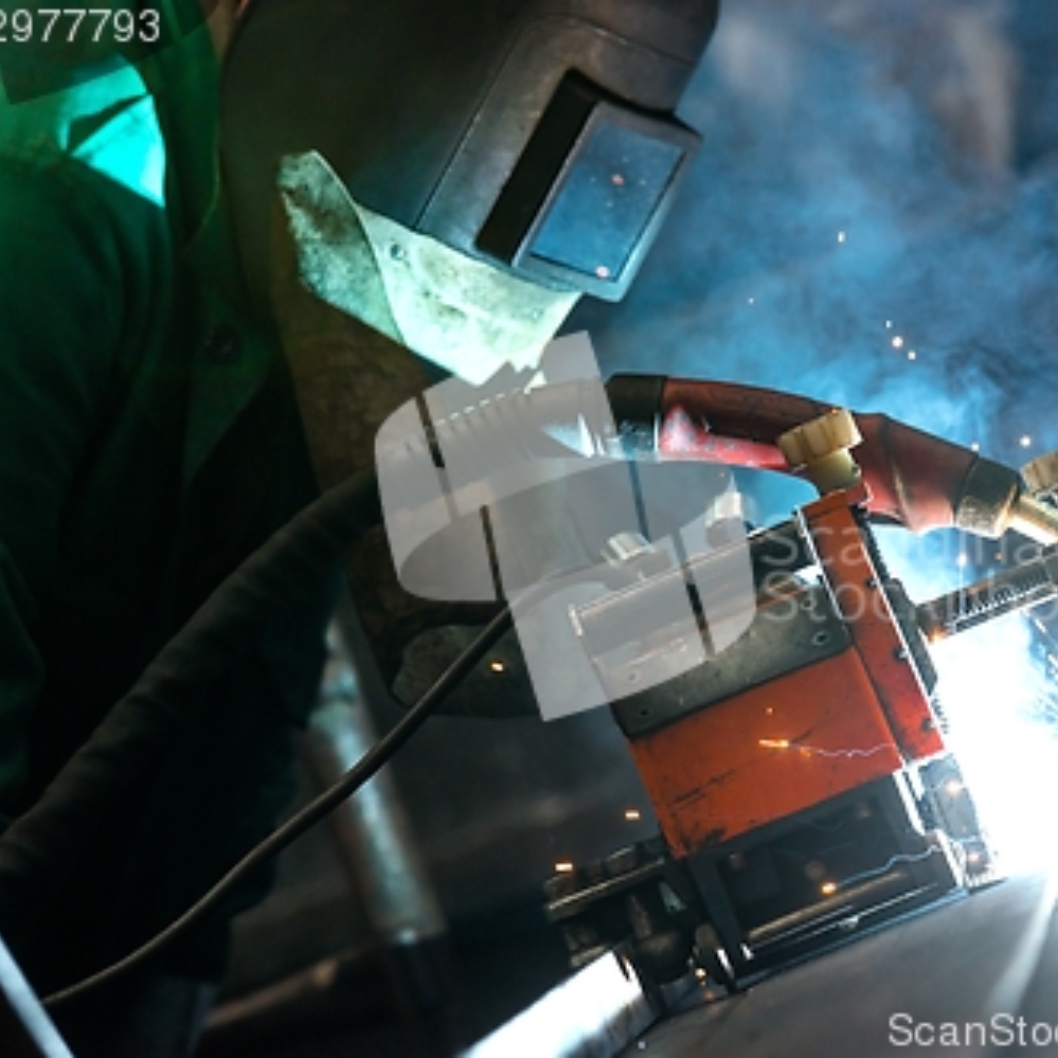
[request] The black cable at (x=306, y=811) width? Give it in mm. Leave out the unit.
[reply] 10
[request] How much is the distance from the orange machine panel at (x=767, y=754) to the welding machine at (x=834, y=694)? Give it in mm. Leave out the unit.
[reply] 53
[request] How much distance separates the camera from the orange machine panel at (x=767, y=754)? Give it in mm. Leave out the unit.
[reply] 920
